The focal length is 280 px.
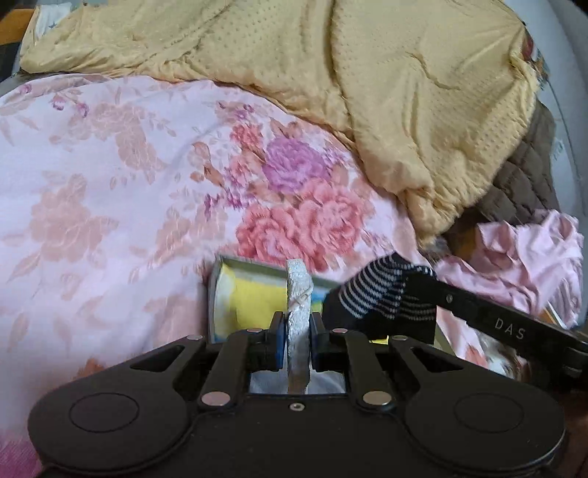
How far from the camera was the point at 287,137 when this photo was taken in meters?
0.459

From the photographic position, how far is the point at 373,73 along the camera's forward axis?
59.9cm

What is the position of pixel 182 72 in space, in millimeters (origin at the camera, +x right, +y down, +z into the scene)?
(-201, -319, 374)

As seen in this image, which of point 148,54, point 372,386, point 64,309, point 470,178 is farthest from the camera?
point 470,178

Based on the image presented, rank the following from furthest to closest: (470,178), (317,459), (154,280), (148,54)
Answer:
(470,178) > (148,54) > (154,280) > (317,459)

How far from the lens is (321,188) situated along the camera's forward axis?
0.476 metres

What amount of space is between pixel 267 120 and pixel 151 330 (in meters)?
0.395

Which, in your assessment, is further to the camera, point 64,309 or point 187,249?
point 187,249

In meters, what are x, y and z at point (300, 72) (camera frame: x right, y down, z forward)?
(0.005, -0.366, 0.469)

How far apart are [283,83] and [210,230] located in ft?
1.078

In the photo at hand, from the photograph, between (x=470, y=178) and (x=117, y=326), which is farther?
(x=470, y=178)

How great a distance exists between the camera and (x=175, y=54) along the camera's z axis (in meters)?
0.370

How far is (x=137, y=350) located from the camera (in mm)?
151

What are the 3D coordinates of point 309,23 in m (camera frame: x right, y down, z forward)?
(0.029, -0.556, 0.489)

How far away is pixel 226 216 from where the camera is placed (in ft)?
1.126

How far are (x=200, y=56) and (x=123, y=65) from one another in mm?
147

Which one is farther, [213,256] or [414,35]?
[414,35]

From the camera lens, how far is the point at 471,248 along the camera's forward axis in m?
0.658

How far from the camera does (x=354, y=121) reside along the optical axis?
1.730ft

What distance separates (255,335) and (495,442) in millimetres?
90

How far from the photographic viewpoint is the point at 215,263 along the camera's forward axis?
26.0cm

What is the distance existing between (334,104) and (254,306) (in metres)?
0.448

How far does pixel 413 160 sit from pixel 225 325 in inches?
19.89
